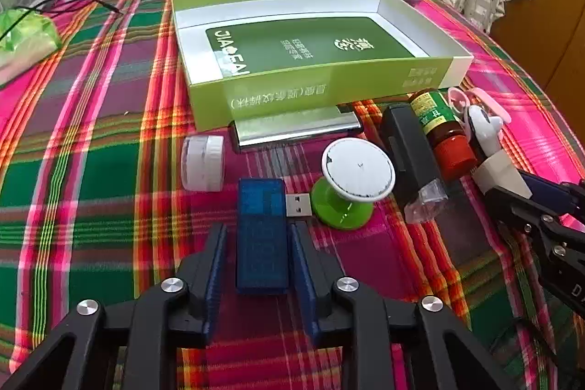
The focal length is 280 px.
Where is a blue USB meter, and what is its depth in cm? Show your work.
Pixel: (262, 252)
Opposite edges: (237, 236), (287, 236)
Apparent size = 287 − 237 = 50 px
Physical size ≈ 2.0 cm
Depth = focal length × physical size / apparent size = 280 × 2.0 / 50 = 11.2 cm
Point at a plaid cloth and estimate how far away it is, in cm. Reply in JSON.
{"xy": [55, 201], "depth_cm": 13.5}
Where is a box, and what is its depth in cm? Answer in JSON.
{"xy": [260, 51], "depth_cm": 21.9}
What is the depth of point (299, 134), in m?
0.158
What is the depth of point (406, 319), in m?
0.064
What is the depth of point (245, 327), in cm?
10.3
